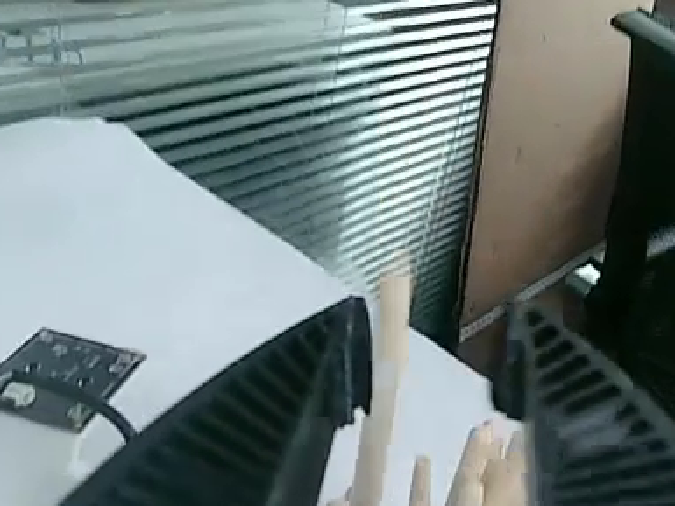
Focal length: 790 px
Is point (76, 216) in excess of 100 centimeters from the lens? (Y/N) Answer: N
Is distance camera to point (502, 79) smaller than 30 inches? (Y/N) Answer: N
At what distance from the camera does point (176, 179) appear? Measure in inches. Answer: 24.7 inches
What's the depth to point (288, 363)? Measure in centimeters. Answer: 11.6 centimeters
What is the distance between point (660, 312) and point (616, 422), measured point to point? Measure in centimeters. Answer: 64.5 centimeters
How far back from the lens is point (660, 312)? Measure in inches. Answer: 27.2 inches
